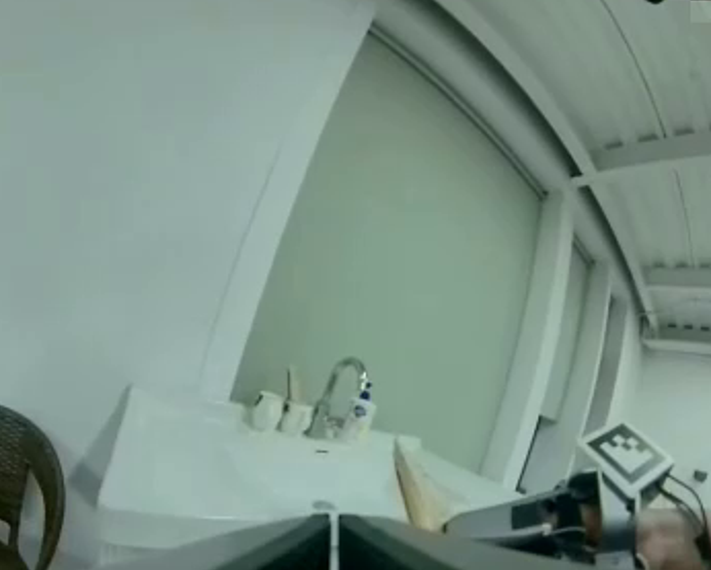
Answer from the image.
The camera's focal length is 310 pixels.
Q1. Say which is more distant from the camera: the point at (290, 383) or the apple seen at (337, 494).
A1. I can't answer that: there isn't an apple in the photo.

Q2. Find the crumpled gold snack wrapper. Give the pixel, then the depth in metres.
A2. I can't spot any crumpled gold snack wrapper.

